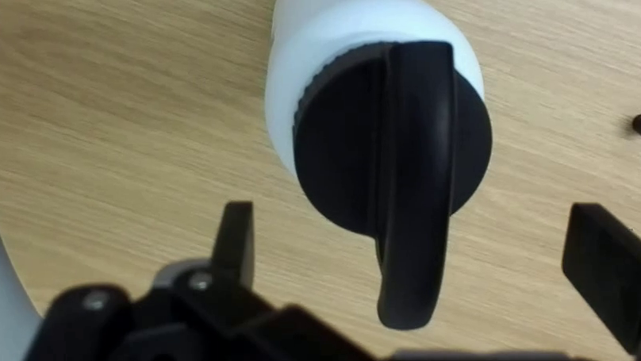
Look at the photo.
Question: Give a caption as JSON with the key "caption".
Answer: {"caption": "A white bottle with a black lid and handle, seen between gripper fingers"}

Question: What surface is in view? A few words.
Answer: Light wood-grain surface

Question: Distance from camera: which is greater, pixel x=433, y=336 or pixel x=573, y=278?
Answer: pixel x=433, y=336

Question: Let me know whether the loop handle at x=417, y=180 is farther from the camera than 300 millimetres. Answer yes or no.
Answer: no

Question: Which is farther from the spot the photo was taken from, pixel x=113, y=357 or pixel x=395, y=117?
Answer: pixel x=395, y=117

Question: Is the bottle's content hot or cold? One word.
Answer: Unknown

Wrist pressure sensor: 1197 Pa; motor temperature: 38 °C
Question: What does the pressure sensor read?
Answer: The wrist pressure sensor reads 1197 Pa.

